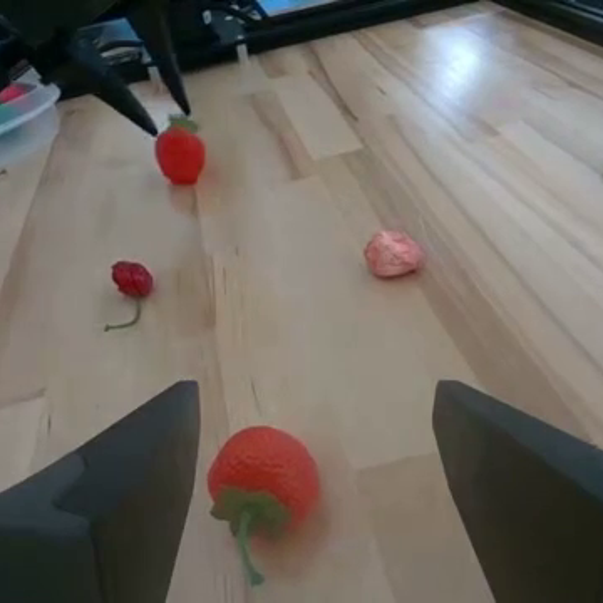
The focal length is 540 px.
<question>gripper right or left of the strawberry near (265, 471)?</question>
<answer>Right</answer>
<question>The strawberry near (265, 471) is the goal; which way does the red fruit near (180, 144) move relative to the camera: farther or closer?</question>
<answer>Closer</answer>
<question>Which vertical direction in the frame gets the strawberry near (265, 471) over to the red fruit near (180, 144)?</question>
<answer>Up</answer>
